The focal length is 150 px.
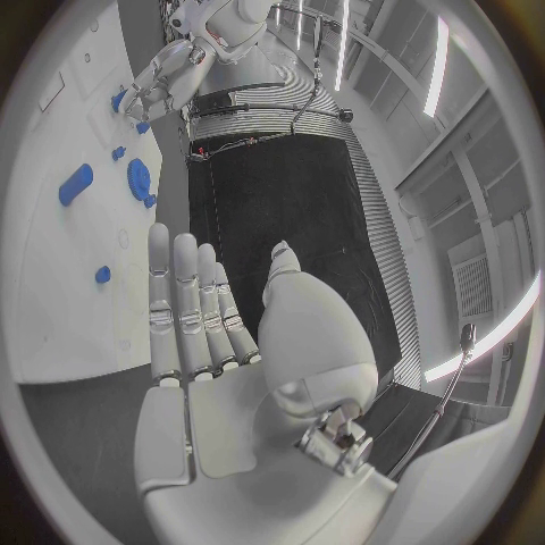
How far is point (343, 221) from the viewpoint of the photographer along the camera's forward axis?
3.644ft

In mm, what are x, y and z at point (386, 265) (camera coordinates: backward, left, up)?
(-1197, -1130, 52)

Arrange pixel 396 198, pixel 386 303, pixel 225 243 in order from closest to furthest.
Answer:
pixel 225 243 → pixel 386 303 → pixel 396 198

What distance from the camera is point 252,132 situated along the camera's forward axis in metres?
0.902

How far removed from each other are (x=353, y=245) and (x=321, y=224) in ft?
1.066

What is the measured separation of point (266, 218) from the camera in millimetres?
958

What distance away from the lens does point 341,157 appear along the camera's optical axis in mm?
1134

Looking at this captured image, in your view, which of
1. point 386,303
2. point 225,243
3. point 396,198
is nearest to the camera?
point 225,243

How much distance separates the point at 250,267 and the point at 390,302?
1283 millimetres

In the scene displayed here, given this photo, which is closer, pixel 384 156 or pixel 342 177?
pixel 342 177

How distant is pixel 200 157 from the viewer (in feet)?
1.819

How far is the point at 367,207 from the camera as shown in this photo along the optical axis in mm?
1244

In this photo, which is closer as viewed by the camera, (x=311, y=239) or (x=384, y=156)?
(x=311, y=239)

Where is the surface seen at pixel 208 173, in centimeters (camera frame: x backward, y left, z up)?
(-87.3, 38.4, 51.4)

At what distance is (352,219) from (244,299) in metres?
1.003

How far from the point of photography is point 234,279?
2.923 ft

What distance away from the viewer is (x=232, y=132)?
892mm

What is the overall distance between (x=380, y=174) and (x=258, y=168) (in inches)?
60.83

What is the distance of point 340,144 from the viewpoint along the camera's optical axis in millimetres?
1129

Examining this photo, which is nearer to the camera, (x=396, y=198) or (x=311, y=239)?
(x=311, y=239)

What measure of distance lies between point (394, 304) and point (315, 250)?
0.963 metres

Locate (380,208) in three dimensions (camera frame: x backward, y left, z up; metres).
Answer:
(-1.295, -1.188, 0.535)

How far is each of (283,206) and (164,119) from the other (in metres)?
0.799
